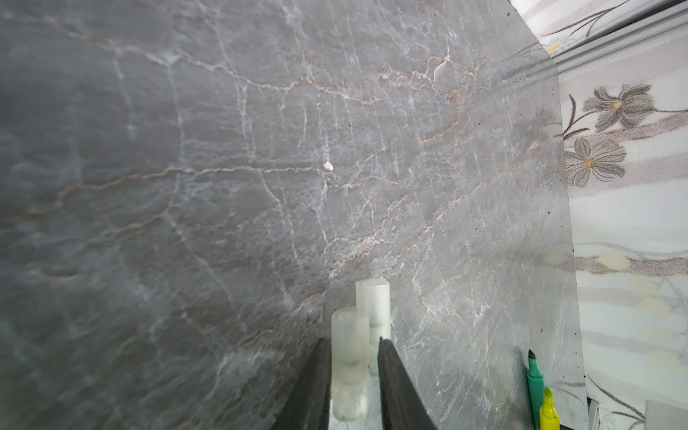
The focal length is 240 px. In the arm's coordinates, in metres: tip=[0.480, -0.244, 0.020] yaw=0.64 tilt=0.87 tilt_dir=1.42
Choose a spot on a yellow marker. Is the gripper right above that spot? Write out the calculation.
Yellow marker: pixel (548, 414)
Where the gripper would land: (349, 351)
Offset right in the picture: about 0.255 m
Offset up in the picture: about -0.125 m
Picture right, in the arm's axes = (cos(yaw), sin(yaw)) = (cos(0.64), sin(0.64)) = (0.802, 0.597)
Picture up, in the arm's axes = (-sin(yaw), cos(yaw)) = (-0.597, 0.802)
Move = offset right * picture right + offset up * picture up = 0.255 * (0.802, 0.597) + (-0.125) * (-0.597, 0.802) = (0.279, 0.052) m
Goal = tip + move = (0.480, -0.244) + (0.279, 0.052) = (0.759, -0.192) m
Length of the move = sqrt(0.279^2 + 0.052^2) = 0.284 m
Lined up (within 0.02 m)? 0.284 >= 0.02, so no
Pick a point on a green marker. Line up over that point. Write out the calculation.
Green marker: pixel (536, 380)
Where the gripper would land: (349, 351)
Offset right in the picture: about 0.257 m
Offset up in the picture: about -0.098 m
Picture right, in the arm's axes = (cos(yaw), sin(yaw)) = (cos(0.64), sin(0.64)) = (0.802, 0.597)
Picture up, in the arm's axes = (-sin(yaw), cos(yaw)) = (-0.597, 0.802)
Move = offset right * picture right + offset up * picture up = 0.257 * (0.802, 0.597) + (-0.098) * (-0.597, 0.802) = (0.265, 0.075) m
Goal = tip + move = (0.480, -0.244) + (0.265, 0.075) = (0.745, -0.169) m
Length of the move = sqrt(0.265^2 + 0.075^2) = 0.275 m
Lined up to begin with (within 0.02 m)? 0.275 >= 0.02, so no
